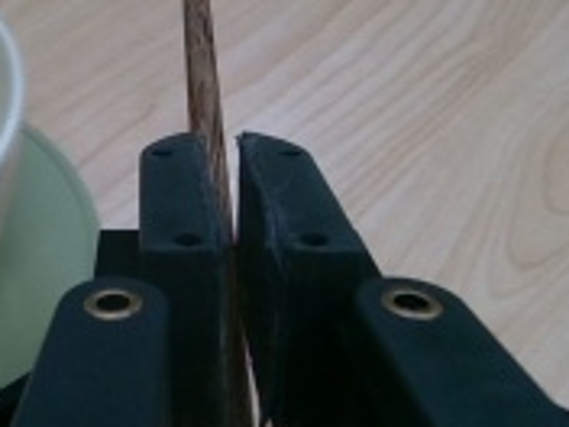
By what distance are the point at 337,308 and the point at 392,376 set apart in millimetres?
15

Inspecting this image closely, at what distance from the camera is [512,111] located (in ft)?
0.931

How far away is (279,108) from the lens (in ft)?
0.865

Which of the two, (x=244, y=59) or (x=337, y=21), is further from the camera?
(x=337, y=21)

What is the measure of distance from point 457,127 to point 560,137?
0.038m

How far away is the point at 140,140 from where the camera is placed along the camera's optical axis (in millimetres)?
242

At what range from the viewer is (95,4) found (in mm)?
285

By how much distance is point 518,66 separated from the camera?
0.988 feet

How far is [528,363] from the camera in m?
0.217

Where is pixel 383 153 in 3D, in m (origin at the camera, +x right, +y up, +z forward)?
(0.034, 0.022, 0.259)

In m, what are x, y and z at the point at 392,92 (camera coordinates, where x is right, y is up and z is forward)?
(0.040, 0.047, 0.280)

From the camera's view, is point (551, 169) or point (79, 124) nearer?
point (79, 124)

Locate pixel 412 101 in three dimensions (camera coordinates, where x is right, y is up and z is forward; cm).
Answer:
(4.7, 4.3, 27.8)

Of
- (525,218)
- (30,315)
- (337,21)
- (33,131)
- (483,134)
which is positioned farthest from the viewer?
(337,21)

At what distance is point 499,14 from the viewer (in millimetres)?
322

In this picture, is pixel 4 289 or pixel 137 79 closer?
pixel 4 289

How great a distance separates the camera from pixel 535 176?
0.264 m

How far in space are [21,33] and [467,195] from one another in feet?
0.587

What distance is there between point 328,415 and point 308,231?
2.1 cm

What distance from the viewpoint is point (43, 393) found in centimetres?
5.7

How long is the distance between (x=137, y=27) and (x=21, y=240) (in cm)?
11.7

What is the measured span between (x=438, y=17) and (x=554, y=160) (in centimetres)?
8.3

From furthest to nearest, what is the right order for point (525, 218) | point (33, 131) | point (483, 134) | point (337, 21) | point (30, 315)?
point (337, 21)
point (483, 134)
point (525, 218)
point (33, 131)
point (30, 315)
